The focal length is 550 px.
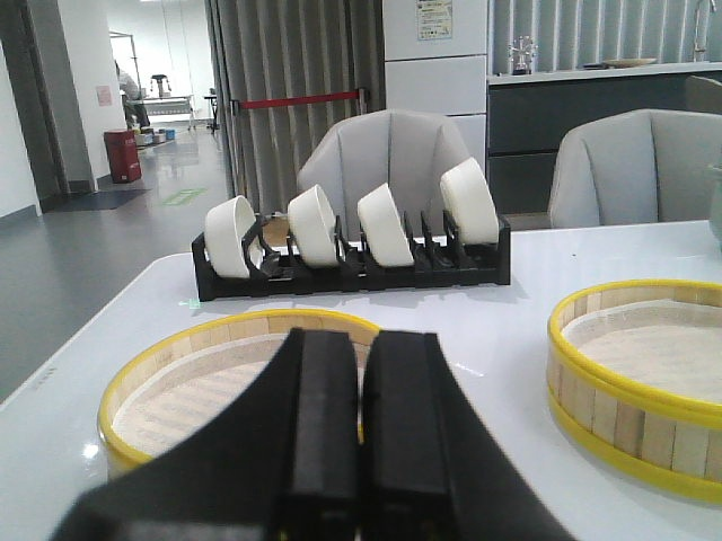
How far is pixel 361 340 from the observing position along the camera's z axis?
478mm

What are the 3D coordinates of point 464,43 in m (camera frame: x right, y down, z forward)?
(0.581, -1.151, 3.162)

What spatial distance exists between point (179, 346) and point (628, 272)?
0.571 m

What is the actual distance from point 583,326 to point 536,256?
1.044 feet

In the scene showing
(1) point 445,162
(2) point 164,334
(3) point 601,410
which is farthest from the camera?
(1) point 445,162

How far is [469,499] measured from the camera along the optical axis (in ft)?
0.230

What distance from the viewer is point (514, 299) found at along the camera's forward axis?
672 millimetres

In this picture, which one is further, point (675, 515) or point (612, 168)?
point (612, 168)

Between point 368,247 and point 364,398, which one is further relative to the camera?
point 368,247

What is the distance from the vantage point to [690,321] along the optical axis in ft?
1.678

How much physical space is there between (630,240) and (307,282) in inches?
19.85

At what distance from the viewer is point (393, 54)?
10.580 ft

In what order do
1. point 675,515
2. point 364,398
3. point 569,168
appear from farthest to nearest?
point 569,168 > point 675,515 > point 364,398

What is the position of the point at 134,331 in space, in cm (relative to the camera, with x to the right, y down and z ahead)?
(-26.4, 10.1, 64.7)

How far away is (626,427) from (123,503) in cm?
37.9

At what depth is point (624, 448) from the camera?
0.374 metres

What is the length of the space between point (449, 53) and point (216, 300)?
2.815 m

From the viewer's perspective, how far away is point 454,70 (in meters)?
3.209

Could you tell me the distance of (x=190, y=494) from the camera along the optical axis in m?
0.066

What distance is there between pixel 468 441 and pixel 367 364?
0.029 m

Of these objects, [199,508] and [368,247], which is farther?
[368,247]

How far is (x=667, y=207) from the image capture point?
3.539 ft

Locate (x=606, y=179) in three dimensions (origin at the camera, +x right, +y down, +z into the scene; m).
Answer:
(0.470, -0.127, 1.071)
